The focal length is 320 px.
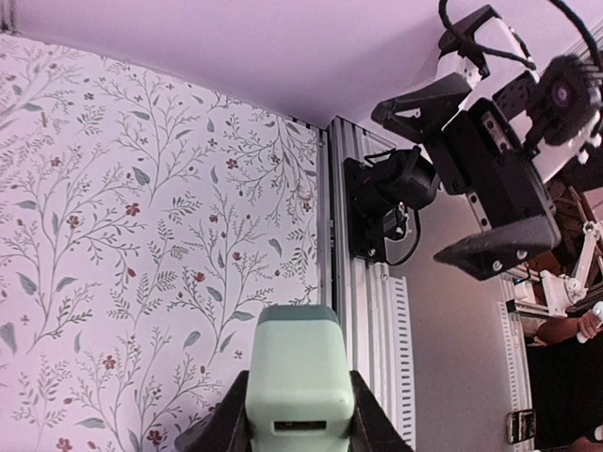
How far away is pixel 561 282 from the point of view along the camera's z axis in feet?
2.491

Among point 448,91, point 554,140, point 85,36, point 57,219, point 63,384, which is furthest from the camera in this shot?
point 85,36

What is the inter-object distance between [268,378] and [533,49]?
72.2 cm

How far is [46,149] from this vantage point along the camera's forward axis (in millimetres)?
321

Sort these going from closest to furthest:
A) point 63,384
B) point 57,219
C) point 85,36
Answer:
point 63,384 → point 57,219 → point 85,36

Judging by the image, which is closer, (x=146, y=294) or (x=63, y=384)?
(x=63, y=384)

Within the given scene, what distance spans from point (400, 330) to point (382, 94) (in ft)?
1.443

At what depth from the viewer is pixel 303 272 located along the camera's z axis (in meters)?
0.430

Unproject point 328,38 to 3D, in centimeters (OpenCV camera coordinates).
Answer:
(5.0, -31.2, 48.8)

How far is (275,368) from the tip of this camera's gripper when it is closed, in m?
0.025

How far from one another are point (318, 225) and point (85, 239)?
0.323 m

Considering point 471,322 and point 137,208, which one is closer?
point 137,208

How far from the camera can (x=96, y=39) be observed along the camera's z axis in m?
0.460

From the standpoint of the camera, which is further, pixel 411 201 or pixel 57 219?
pixel 411 201

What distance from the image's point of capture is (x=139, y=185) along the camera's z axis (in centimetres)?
37.0

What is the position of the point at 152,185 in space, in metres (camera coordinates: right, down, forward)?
(-0.187, -0.046, 0.380)

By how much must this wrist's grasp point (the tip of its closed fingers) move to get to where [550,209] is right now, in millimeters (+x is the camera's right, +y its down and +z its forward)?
(162, -60, 72)

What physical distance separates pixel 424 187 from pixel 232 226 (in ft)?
0.874

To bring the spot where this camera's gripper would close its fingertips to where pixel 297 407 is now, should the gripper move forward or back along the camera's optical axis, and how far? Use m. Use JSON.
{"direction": "back", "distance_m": 0.028}

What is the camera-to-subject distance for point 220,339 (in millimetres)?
335

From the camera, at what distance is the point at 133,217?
34.9cm

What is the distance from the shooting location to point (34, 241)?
0.273 m

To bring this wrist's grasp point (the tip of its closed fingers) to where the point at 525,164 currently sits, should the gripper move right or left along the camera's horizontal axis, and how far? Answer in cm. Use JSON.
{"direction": "right", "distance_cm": 14.7}

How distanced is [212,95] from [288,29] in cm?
17.2

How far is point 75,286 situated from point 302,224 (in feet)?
1.029

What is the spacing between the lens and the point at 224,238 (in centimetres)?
39.7

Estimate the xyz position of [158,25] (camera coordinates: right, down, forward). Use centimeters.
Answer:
(-24.7, -34.3, 45.8)
